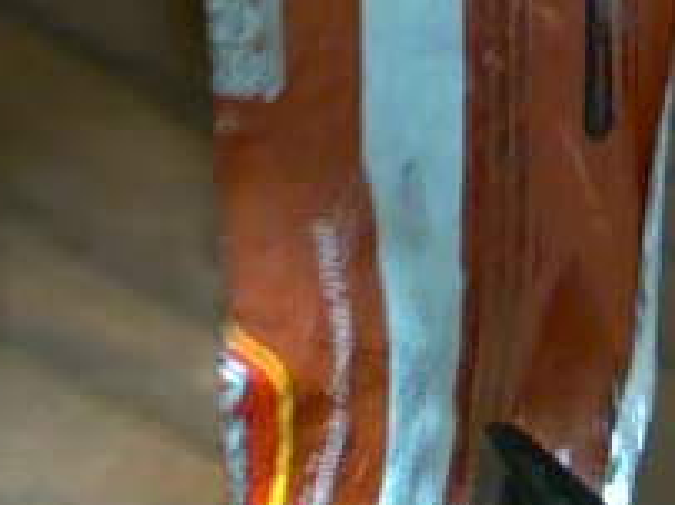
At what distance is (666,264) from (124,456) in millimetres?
82

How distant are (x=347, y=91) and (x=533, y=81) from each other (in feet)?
0.075

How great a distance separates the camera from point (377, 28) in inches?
4.33

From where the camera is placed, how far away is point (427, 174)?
0.120 m

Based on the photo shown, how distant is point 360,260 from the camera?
0.121m

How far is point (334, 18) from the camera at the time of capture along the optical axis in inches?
4.25

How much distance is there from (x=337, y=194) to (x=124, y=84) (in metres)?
0.026

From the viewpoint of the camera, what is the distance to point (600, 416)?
14.9 cm

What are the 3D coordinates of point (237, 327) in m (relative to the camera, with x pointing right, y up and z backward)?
(-0.011, -0.008, -0.121)

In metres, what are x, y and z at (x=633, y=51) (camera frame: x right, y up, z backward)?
(0.034, 0.024, -0.129)

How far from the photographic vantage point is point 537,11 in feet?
0.388

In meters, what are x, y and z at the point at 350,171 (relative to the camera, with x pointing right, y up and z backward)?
(0.001, 0.009, -0.116)

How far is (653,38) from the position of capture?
13.0cm

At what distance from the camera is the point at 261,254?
0.117 metres

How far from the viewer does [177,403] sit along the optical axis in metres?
0.123
